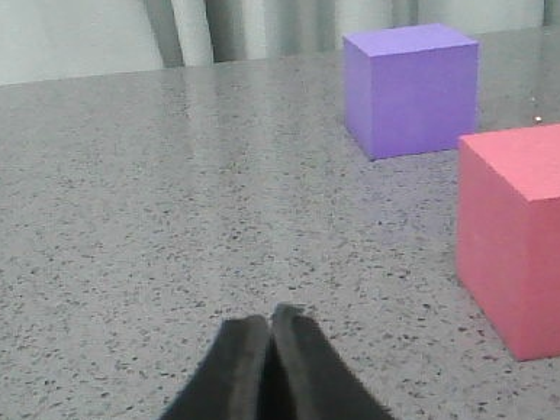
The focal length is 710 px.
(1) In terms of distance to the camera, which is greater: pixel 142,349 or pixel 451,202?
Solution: pixel 451,202
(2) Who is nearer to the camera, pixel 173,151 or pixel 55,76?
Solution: pixel 173,151
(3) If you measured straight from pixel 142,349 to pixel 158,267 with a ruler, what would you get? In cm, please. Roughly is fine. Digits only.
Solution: 6
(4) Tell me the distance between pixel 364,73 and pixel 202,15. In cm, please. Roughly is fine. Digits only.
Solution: 28
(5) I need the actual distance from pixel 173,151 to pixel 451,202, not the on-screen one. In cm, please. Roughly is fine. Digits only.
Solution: 18
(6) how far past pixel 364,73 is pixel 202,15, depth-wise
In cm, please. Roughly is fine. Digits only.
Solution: 23
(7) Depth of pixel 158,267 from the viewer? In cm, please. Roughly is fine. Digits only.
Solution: 31
